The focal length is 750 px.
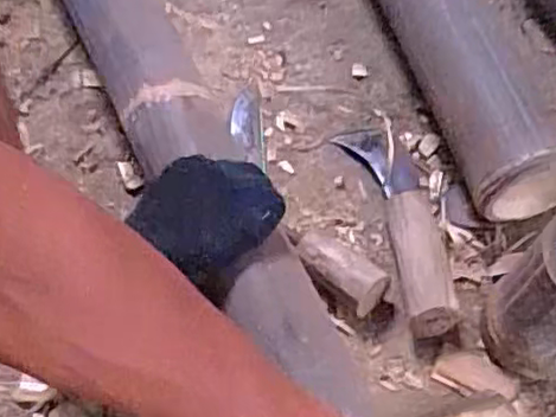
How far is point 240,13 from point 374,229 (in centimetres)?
30.2

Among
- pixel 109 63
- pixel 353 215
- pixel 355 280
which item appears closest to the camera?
pixel 355 280

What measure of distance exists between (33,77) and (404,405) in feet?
1.69

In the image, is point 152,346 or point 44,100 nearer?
point 152,346

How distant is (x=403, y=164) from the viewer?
0.73m

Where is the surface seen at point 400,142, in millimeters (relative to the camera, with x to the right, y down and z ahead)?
(117, -62, 741)

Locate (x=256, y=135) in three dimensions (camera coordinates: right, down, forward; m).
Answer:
(-0.021, -0.071, 0.762)

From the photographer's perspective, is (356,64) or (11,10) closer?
(356,64)

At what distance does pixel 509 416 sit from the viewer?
55.7 cm

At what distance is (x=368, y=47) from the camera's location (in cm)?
82.3

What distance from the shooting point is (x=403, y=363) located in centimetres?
62.8

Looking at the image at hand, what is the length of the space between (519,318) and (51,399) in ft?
1.26

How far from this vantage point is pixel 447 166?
72.7cm

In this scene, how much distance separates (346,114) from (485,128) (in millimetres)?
135

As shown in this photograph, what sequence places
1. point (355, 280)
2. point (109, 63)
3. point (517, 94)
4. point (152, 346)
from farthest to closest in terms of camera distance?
point (109, 63) > point (517, 94) > point (355, 280) > point (152, 346)

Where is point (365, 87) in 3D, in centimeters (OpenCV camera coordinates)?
(8.9, -12.2, 79.1)

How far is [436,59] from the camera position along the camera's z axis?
0.81 metres

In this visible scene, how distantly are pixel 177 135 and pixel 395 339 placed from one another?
266 mm

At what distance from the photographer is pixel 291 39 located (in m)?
0.82

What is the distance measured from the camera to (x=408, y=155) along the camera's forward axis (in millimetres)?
734

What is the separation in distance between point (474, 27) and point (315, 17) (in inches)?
6.66

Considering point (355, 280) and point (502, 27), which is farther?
point (502, 27)

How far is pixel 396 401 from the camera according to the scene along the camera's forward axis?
61.3 centimetres
